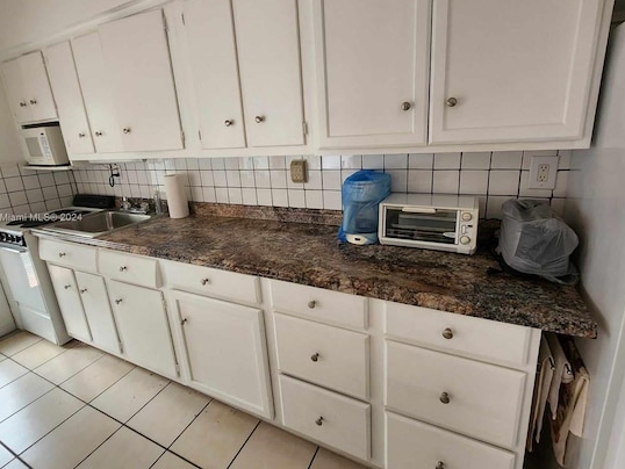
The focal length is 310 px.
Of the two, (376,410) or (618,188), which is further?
(376,410)

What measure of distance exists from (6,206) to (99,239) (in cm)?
133

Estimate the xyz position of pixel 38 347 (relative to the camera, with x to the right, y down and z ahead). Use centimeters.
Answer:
(-210, 86, 238)

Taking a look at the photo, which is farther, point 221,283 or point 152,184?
point 152,184

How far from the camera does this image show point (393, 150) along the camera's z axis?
120 cm

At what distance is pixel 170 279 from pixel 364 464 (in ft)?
4.10

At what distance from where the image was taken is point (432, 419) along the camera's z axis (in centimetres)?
114

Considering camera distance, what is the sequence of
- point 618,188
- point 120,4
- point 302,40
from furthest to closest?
point 120,4 → point 302,40 → point 618,188

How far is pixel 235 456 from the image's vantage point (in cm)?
151

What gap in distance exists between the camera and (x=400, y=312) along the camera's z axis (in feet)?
3.50

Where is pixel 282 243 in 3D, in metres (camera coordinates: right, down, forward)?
(-0.15, 0.04, 1.52)

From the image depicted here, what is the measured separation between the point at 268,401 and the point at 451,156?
1411mm

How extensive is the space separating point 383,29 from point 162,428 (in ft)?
6.94

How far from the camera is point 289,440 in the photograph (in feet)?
5.18

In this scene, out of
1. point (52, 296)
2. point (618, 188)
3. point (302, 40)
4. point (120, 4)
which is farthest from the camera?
point (52, 296)

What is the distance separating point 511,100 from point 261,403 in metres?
1.62

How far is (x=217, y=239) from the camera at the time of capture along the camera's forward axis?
5.29 feet

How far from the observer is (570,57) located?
90 centimetres

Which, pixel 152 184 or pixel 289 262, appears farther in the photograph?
pixel 152 184

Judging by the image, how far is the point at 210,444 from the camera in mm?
1576

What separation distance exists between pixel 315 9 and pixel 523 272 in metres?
1.20

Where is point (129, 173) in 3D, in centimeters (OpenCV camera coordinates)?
(-143, -48, 235)

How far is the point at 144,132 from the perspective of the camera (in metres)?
1.70
